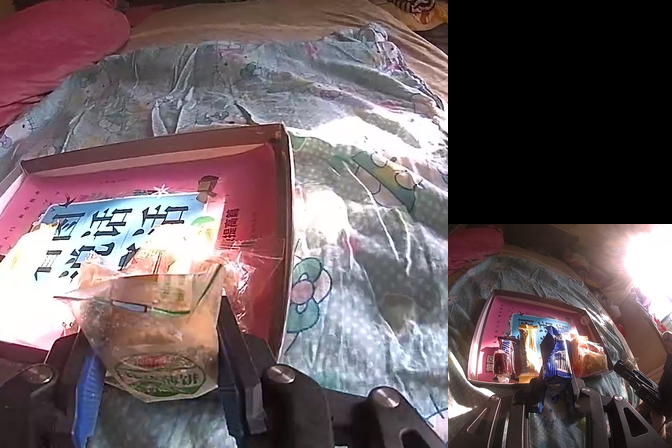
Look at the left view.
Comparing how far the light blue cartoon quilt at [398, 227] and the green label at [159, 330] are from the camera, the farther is the light blue cartoon quilt.
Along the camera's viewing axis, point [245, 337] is 97 mm out.
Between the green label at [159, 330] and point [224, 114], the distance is 383 mm.
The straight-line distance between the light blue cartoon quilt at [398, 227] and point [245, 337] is 171 mm.
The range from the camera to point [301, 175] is 298 mm.
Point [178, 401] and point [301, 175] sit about 205 mm from each other.
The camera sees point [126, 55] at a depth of 616 mm.
